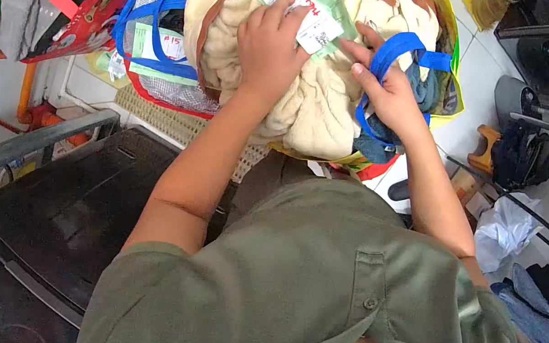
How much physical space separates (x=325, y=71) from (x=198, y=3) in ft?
0.752

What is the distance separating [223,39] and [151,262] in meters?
0.302

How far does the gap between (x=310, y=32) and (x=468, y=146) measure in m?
1.284

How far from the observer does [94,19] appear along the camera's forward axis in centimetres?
36.9

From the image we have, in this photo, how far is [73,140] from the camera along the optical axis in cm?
122.5

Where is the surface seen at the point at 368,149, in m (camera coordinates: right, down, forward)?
(0.146, -0.034, 0.416)

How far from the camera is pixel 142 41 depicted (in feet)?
1.443

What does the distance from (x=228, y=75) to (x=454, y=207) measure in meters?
0.360

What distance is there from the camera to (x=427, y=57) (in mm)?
369

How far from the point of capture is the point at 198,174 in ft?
1.045

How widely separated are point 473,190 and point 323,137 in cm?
102.1

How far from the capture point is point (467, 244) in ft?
0.949

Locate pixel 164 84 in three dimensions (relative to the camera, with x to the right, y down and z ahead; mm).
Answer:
(-223, -182, 525)

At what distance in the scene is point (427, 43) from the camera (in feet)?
1.208

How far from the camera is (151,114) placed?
3.831 ft

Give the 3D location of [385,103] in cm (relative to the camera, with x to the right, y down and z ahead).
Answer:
(12.8, -8.0, 30.1)

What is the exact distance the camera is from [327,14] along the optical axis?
0.316 metres
